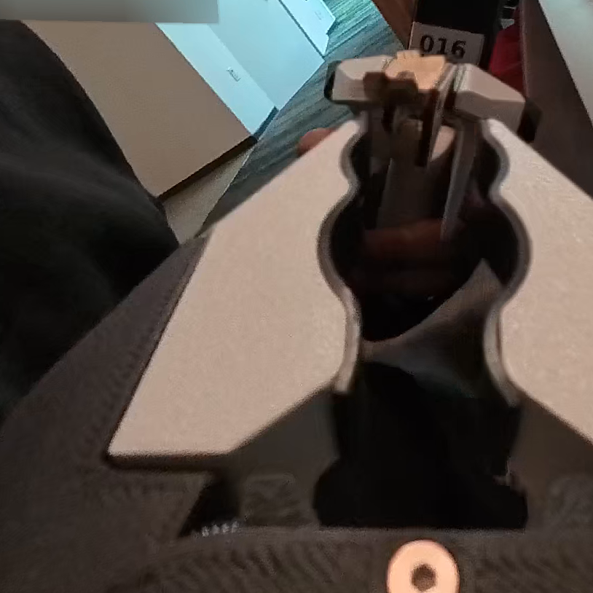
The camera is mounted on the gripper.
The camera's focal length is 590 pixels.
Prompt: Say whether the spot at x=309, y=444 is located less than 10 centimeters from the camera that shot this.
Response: yep

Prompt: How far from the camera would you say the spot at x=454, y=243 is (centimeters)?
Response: 23.8 centimeters

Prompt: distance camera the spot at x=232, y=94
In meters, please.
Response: 4.295 meters

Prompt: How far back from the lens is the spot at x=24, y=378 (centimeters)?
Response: 21.5 centimeters

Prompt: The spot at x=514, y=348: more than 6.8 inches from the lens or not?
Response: nope

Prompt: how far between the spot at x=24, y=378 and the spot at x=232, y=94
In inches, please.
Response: 172.1 inches

